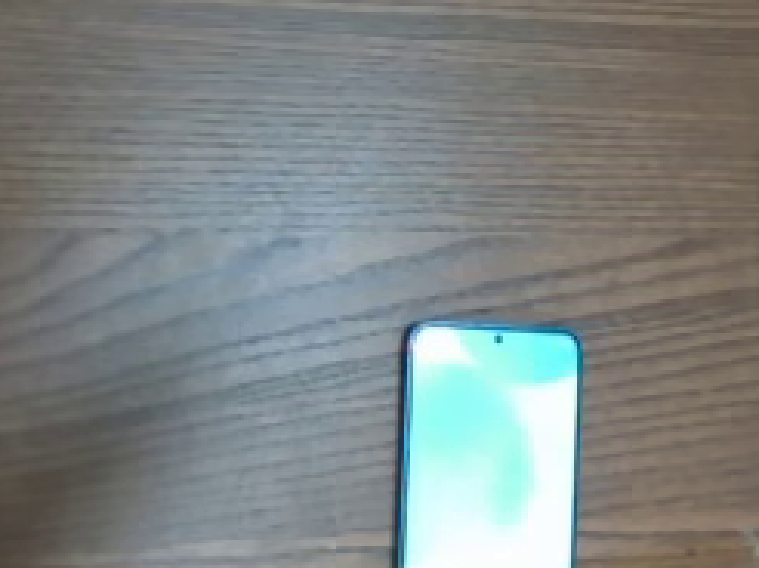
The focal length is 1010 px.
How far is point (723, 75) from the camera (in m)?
0.449
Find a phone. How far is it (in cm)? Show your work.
Location: (492, 371)
Edges: (399, 519), (571, 526)
Apparent size = sqrt((571 - 399)^2 + (526 - 519)^2) = 172 px
True size: about 7.3 cm
Depth = focal length * true size / apparent size = 1010 * 7.3 / 172 = 42.9 cm
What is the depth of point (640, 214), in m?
0.436
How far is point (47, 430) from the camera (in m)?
0.373
